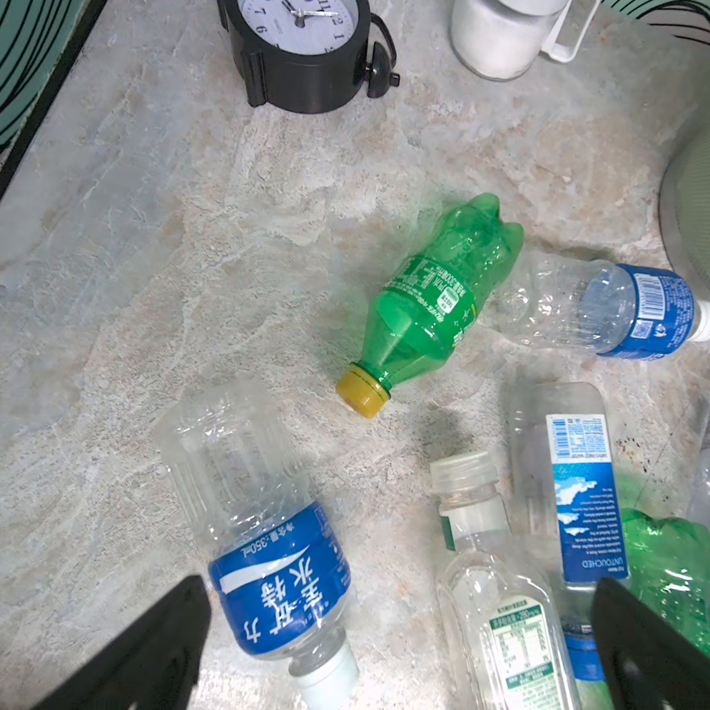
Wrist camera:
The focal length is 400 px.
[request] Of the two upright gridlines in a rule-of-thirds overlay, which one, right or left, is closer to the green plastic bottle @ (670, 548)?
A: left
B: right
[reply] B
[request] After turning the image a quarter turn clockwise, would the green plastic bottle @ (670, 548) sit below or above the black clock @ (299, 42)?
A: above
B: below
[reply] B
[request] Suppose the green-and-white label @ (520, 629) was accidentally set down in the blue-labelled bottle @ (279, 568)'s spot. To return it, should it go left or right in this view?
A: left
B: right
[reply] B
[request] If the green-and-white label @ (520, 629) and the blue-labelled bottle @ (279, 568) were accidentally swapped, on which side of the green-and-white label @ (520, 629) would the blue-labelled bottle @ (279, 568) then be, left or right?
A: left
B: right
[reply] B
